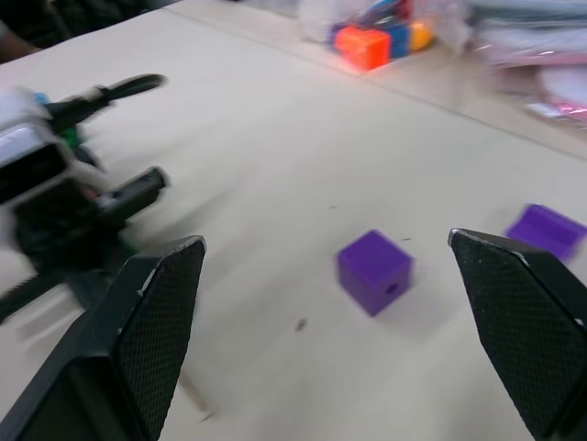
what is distance of the spot at (376, 72) to the camera
Report lengths in m. Round it. Tell me briefly.
Answer:
0.40 metres or so.
The spot at (341, 203) or the spot at (165, 382): which one is nearer the camera? Tell me briefly.
Answer:
Should be the spot at (165, 382).
Along the viewing direction, how far away is the spot at (350, 311), in m? Round it. Answer in a sentence.
Answer:
That's 0.19 metres.
Verify: the spot at (299, 315) has smaller depth from the camera than the spot at (548, 284).
Answer:
No
Range to the spot at (154, 405), in m? Round it. Tell me briefly.
Answer:
Looks like 0.07 metres.
Give me the direct distance from the spot at (154, 405) to the spot at (299, 315). Report lengths in m. Round it. Answer in a sentence.
Answer:
I get 0.13 metres.
How far is it from the spot at (165, 382) over to the spot at (350, 311), in m? Round it. Tell me briefly.
Answer:
Approximately 0.13 metres.
